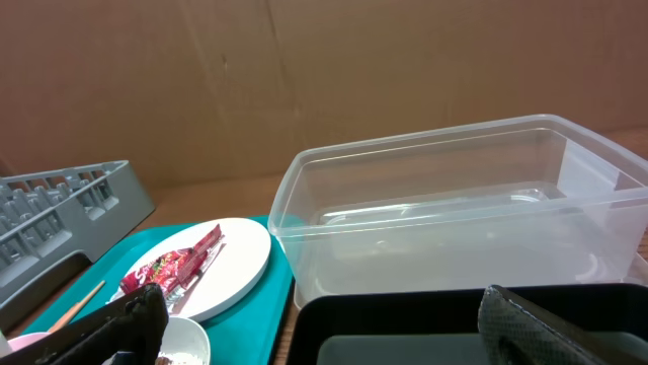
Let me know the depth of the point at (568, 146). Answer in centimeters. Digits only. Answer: 35.1
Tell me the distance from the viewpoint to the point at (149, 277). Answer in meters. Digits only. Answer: 0.368
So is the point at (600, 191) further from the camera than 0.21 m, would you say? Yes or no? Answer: yes
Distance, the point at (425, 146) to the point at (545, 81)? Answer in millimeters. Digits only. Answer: 273
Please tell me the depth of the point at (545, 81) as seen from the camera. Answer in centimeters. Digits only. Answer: 51.7
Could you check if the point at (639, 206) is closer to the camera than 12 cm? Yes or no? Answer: no
